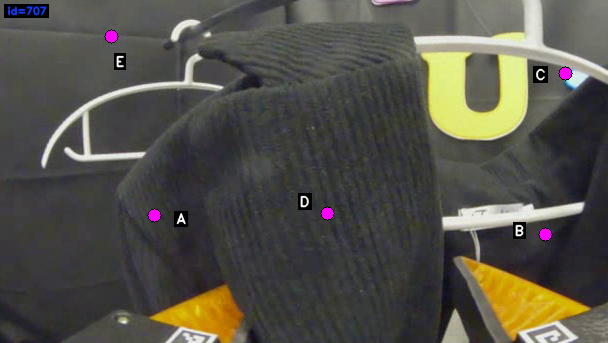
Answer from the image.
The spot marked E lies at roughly 78 centimetres from the camera.
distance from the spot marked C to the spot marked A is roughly 95 centimetres
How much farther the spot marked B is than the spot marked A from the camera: 4 centimetres.
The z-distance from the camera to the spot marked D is 9 centimetres.
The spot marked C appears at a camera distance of 61 centimetres.
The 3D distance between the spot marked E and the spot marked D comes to 103 centimetres.
